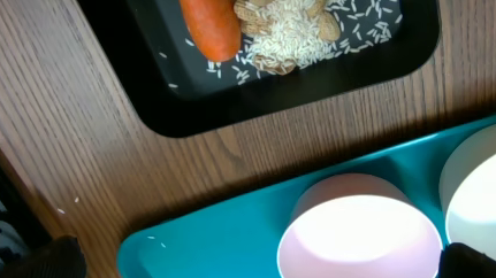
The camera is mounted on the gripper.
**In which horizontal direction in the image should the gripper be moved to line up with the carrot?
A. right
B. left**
B

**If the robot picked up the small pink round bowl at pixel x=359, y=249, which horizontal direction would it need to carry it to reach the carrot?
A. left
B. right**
A

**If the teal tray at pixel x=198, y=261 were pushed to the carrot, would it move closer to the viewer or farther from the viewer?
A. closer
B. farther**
A

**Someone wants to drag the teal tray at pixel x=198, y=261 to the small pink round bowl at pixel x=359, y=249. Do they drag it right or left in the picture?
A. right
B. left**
A

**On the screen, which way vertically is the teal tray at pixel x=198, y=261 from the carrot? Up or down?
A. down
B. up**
A

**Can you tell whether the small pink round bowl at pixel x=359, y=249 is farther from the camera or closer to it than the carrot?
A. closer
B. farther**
B

